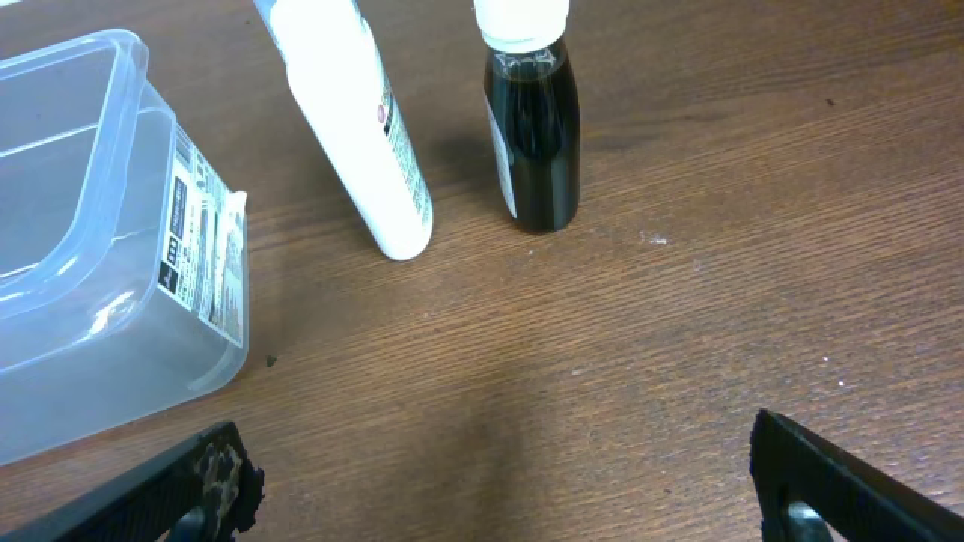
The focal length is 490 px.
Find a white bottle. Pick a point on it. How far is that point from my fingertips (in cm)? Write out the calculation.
Where the fingertips would meet: pixel (476, 448), depth ≈ 9.5 cm
White bottle: pixel (354, 128), depth ≈ 17.1 cm
Ahead = object depth − fingertip depth = 17.1 − 9.5 = 7.6 cm
Right of the fingertips ≈ -4.3 cm
Down from the fingertips ≈ -8.4 cm
Straight-line distance = √(ahead² + right² + down²) = √(7.6² + (-4.3)² + (-8.4)²) = 12.1 cm
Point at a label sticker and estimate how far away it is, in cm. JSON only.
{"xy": [199, 234], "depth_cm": 20.5}
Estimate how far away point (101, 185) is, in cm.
14.9
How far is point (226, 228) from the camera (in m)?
0.232
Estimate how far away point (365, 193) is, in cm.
19.7
